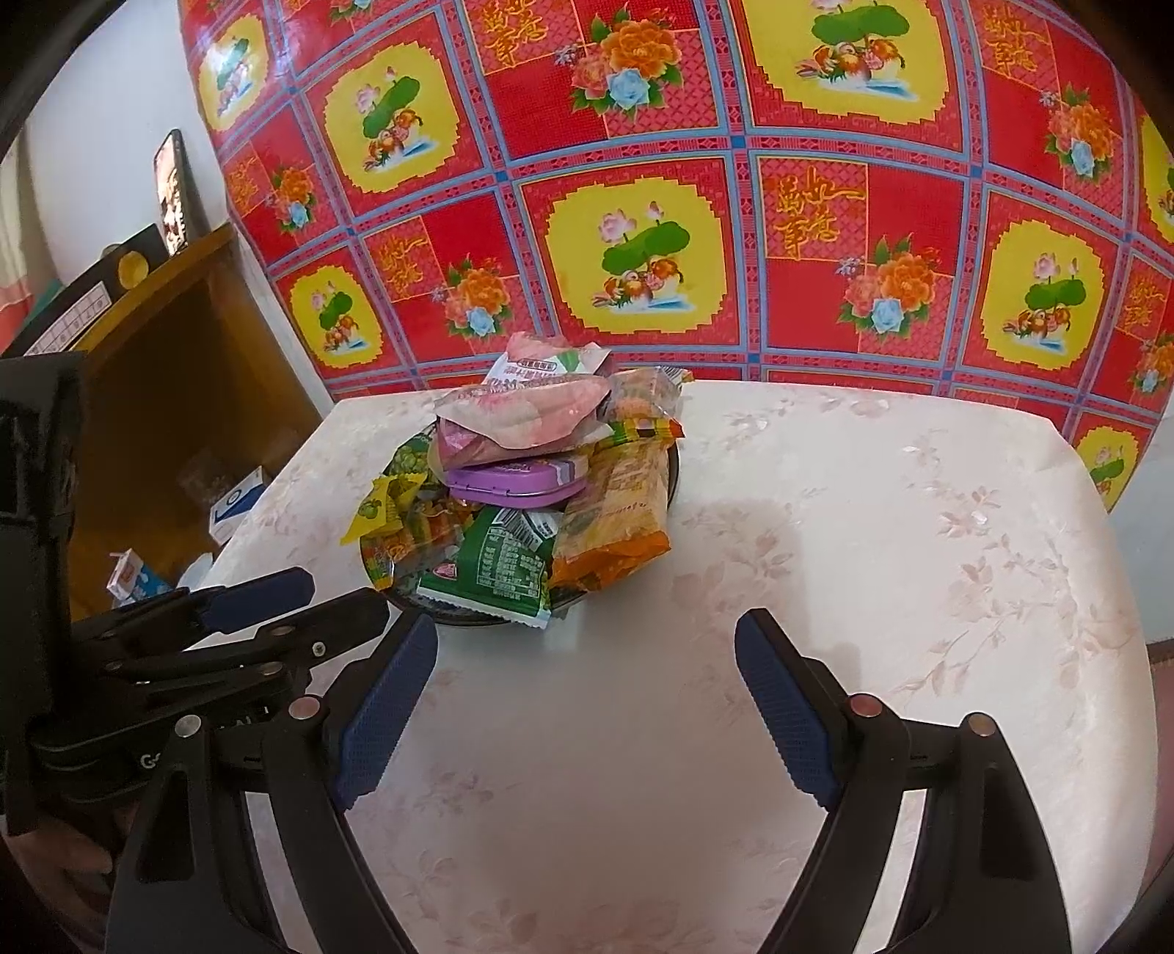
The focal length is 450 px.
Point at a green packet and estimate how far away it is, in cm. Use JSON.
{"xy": [496, 569], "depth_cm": 16.8}
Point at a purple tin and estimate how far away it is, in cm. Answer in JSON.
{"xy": [514, 481], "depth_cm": 17.2}
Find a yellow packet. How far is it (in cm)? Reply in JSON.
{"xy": [382, 507], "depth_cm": 19.2}
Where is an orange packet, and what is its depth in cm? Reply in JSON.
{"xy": [621, 514], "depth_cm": 16.2}
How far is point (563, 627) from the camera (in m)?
0.18
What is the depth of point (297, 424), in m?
0.46
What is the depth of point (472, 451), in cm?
16.8
